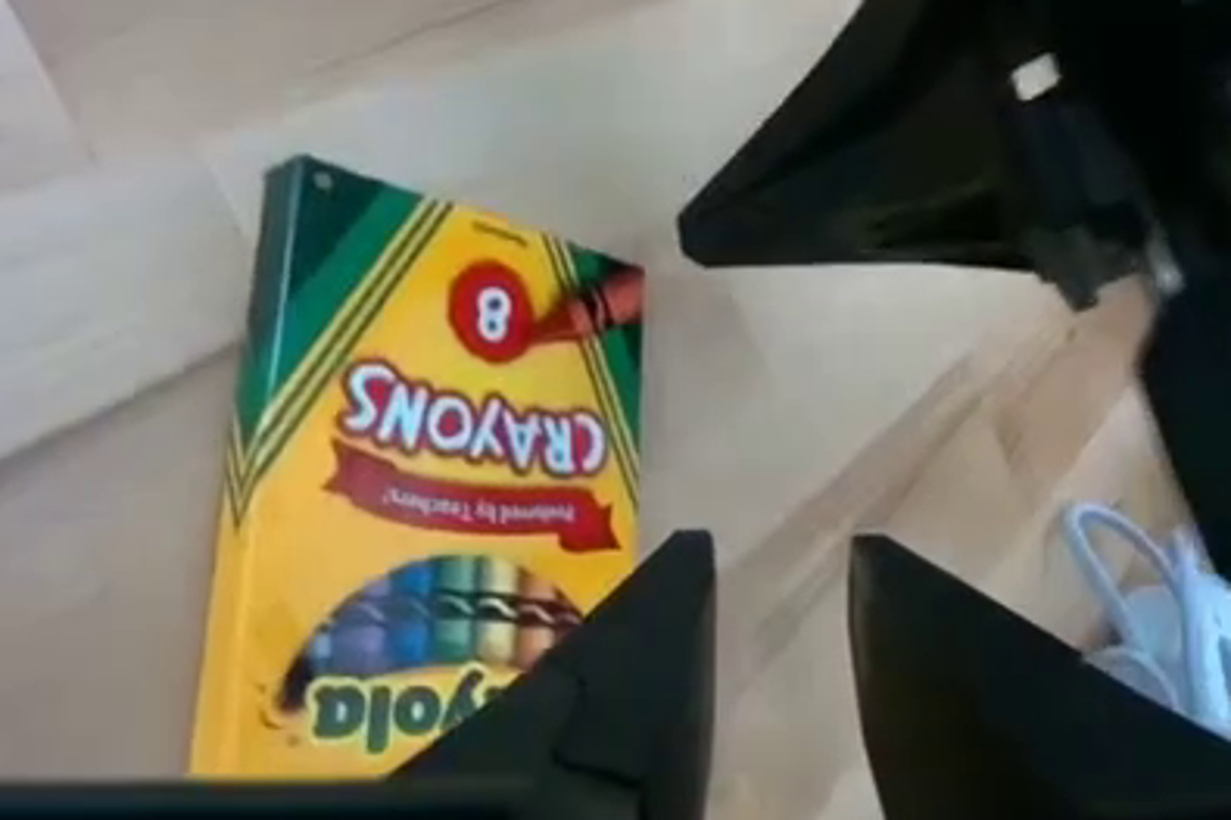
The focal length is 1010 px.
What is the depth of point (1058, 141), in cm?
15.4
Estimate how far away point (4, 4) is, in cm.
14.1
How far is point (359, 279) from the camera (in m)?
0.160
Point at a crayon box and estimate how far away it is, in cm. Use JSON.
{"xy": [437, 406], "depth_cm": 16.5}
